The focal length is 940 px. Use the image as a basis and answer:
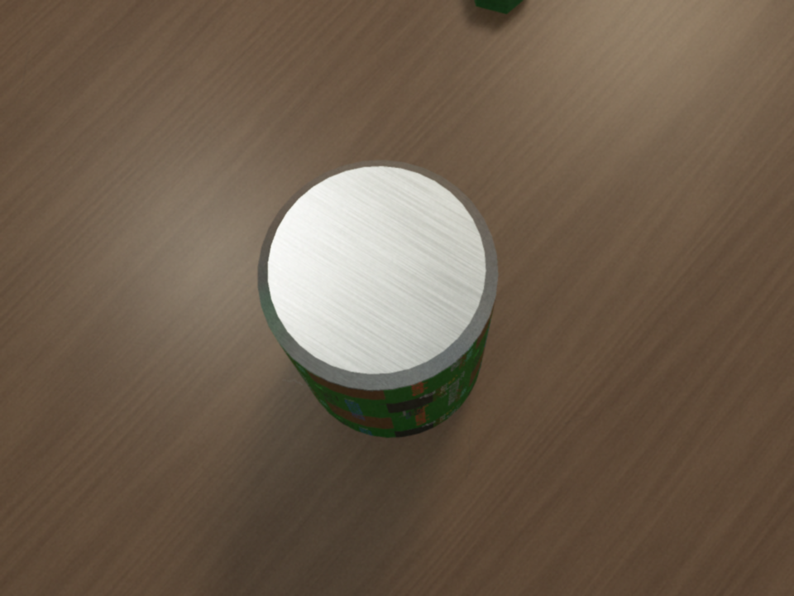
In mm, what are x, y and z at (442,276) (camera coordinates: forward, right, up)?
(282, 14, 6)

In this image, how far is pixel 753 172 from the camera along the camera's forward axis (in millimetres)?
405

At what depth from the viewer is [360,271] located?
0.28 meters

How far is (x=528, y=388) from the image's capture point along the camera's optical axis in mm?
383

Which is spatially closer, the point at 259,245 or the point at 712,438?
the point at 712,438

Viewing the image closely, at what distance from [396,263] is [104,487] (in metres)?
0.17

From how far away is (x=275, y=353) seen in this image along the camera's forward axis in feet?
1.28

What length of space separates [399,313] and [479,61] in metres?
0.19

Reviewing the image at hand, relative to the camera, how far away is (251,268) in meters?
0.40

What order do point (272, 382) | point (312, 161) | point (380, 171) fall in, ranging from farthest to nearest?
point (312, 161)
point (272, 382)
point (380, 171)

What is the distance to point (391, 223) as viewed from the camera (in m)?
0.29

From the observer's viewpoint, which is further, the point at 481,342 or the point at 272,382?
the point at 272,382

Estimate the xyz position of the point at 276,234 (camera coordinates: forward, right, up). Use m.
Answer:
(0.288, -0.037, 0.019)

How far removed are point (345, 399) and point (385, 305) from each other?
0.04m

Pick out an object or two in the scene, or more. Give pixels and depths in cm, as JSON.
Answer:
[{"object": "can", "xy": [381, 294], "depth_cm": 28.1}]

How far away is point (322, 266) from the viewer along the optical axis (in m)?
0.28

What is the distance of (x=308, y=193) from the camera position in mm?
292
